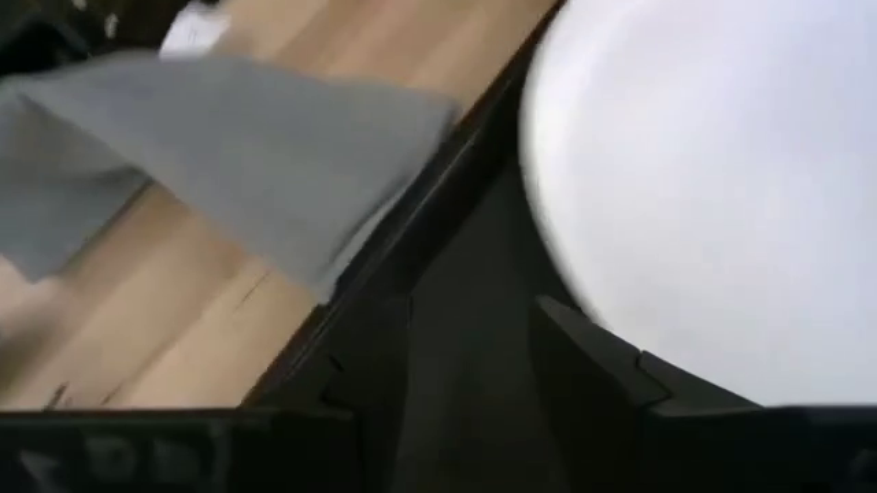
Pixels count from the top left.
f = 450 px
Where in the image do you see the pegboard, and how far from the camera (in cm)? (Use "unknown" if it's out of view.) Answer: unknown
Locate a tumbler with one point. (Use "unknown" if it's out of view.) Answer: unknown
Find the plate. Give the pixel, then the depth in cm. (Use "unknown" if it's out of view.) Answer: [713, 178], 18.4 centimeters
